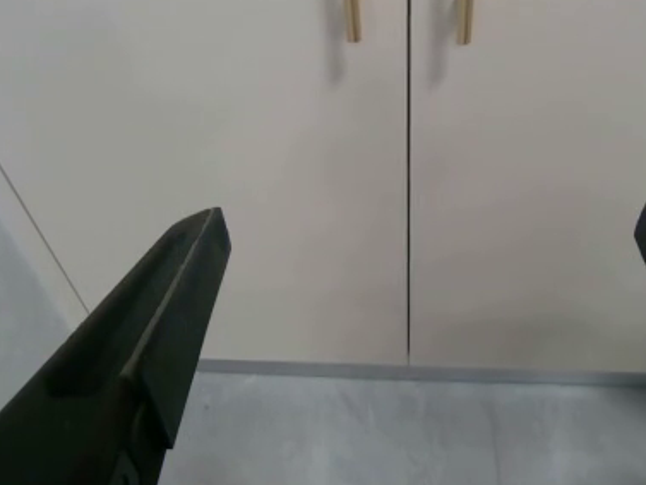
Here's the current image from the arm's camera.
Q: Tell me the distance from the camera to the spot at pixel x=489, y=316.
A: 633 mm.
Q: Tell me the distance from the camera to the cupboard doors at pixel x=568, y=139.
A: 465 mm.
Q: Tell me the distance from the camera to the spot at pixel x=537, y=233.
A: 541 mm.
